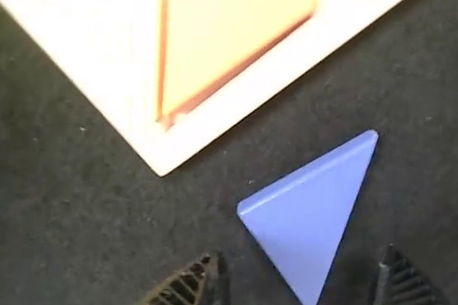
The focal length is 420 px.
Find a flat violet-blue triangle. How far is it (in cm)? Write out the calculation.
Pixel: (313, 216)
Opposite edges: (258, 191), (346, 224)
Size in pixels = sqrt((346 - 258)^2 + (224 - 191)^2) = 94 px
Actual size ≈ 3.1 cm
Depth = focal length * actual size / size in pixels = 420 * 3.1 / 94 = 13.9 cm
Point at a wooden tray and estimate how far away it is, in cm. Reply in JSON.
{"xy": [108, 74], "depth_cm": 11.5}
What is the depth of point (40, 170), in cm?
13.3
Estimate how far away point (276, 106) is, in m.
0.125
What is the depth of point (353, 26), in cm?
11.0
